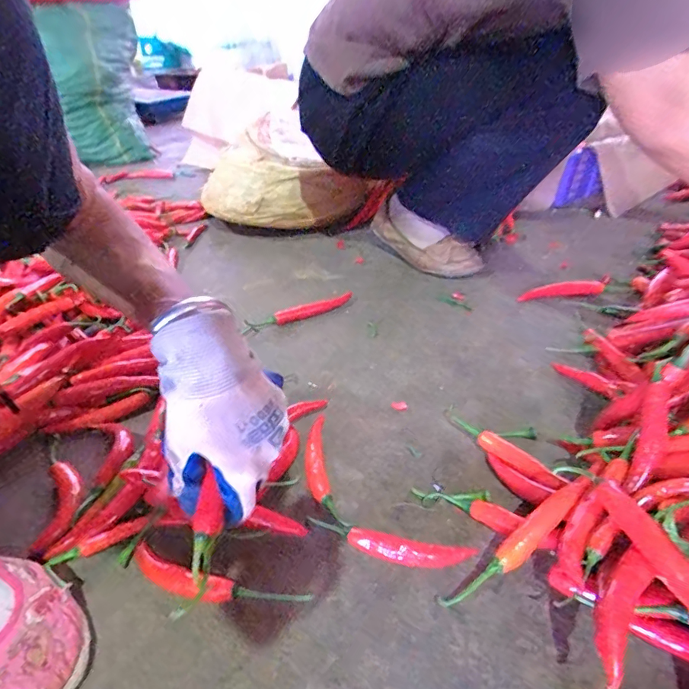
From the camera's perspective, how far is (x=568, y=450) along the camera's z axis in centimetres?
45.8

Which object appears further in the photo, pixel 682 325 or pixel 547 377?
pixel 547 377

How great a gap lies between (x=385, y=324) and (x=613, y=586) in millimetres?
427

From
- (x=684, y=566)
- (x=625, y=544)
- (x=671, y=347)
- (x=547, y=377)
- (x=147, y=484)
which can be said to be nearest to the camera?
(x=684, y=566)

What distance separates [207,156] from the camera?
133.3 cm

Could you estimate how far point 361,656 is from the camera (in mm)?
329

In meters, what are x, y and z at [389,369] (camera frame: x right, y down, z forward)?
(0.057, 0.031, 0.587)

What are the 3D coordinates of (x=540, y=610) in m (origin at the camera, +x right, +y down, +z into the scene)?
(0.145, 0.197, 0.347)

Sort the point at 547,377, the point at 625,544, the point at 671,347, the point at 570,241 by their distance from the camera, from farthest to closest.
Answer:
1. the point at 570,241
2. the point at 547,377
3. the point at 671,347
4. the point at 625,544

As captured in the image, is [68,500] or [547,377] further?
[547,377]

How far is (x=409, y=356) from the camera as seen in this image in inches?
23.65

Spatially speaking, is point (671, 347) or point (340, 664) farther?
point (671, 347)

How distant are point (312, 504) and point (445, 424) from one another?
167mm

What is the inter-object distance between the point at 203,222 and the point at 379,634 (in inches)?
35.18

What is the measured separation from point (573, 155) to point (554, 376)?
662 millimetres

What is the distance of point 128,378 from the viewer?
542 millimetres

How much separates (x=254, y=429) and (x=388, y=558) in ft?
0.548

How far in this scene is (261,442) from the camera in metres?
0.308

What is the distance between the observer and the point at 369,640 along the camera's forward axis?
0.337 meters

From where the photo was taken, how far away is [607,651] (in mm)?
276

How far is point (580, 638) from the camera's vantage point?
0.330 meters

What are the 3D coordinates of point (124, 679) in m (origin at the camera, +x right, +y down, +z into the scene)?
(-0.150, 0.229, 0.320)

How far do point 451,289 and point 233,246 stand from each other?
1.552ft
